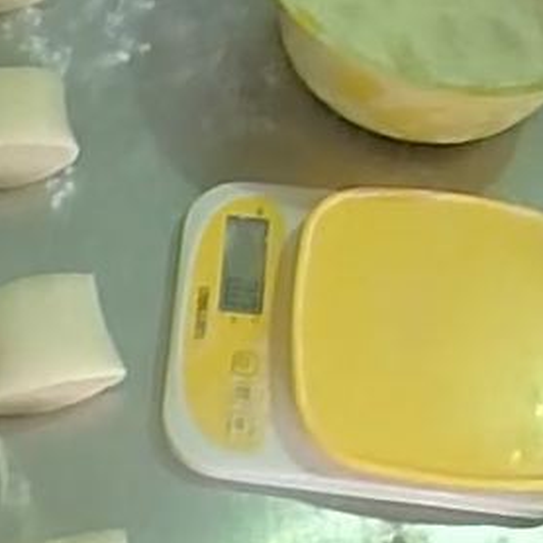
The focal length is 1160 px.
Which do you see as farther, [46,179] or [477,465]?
[46,179]

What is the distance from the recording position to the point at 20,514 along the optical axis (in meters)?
0.52

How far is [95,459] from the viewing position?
536mm

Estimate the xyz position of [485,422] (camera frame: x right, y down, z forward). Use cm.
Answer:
(9.3, 6.6, 53.1)

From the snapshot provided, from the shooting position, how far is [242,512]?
0.53 meters

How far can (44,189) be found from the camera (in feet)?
1.93

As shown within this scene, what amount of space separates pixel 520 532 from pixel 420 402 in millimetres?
76

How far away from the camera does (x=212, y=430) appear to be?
0.53 metres

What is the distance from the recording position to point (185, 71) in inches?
24.60

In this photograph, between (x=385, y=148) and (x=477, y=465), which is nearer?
(x=477, y=465)

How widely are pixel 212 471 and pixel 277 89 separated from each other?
21.9cm

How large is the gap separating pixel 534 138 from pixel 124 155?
223 millimetres

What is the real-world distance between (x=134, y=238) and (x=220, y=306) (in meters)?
0.06

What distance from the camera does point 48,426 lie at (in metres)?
0.54

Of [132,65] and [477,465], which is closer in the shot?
[477,465]

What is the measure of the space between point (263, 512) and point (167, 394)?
6.7 centimetres

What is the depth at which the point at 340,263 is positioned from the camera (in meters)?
0.55

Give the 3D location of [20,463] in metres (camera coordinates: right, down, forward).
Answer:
(-0.114, 0.088, 0.529)

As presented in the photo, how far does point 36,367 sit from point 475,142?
0.27 metres

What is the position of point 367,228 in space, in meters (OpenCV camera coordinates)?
(0.045, -0.021, 0.557)

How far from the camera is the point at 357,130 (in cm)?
62.4
